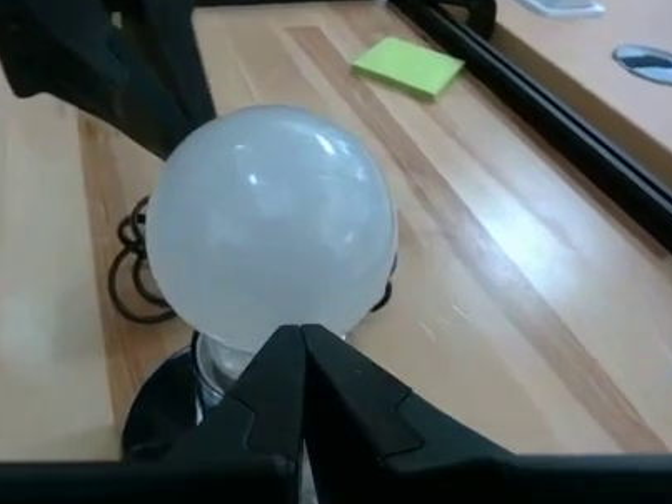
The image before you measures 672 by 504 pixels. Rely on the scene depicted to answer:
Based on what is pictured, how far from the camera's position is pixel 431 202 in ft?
1.174

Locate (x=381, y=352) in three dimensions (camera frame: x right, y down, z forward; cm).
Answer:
(2.1, 4.9, 26.8)

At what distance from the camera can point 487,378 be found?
269 mm

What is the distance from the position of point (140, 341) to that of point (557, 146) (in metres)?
0.330

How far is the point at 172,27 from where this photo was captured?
0.164 metres

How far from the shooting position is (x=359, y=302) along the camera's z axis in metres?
0.129

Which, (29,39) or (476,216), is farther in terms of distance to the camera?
(476,216)

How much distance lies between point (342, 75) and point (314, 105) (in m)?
0.058

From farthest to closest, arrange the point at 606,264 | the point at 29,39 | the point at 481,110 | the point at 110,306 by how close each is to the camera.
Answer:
the point at 481,110, the point at 606,264, the point at 110,306, the point at 29,39

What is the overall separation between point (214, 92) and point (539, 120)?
0.248 m

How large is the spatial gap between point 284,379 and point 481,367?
8.30 inches

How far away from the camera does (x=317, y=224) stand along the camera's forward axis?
119 millimetres

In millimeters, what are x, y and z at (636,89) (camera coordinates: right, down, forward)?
(254, -139, 502)

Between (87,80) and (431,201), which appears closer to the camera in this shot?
(87,80)

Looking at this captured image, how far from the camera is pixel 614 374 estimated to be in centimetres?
28.4

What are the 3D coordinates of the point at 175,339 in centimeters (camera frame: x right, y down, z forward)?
(-7.6, 4.1, 25.1)

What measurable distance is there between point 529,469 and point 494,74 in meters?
0.482

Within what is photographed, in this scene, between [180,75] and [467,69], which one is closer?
[180,75]

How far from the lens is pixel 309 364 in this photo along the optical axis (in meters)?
0.088

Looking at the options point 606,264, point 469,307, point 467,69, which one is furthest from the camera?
point 467,69

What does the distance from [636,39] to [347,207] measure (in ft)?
1.909

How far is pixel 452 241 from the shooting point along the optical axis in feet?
1.098

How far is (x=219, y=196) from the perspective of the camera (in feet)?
0.394
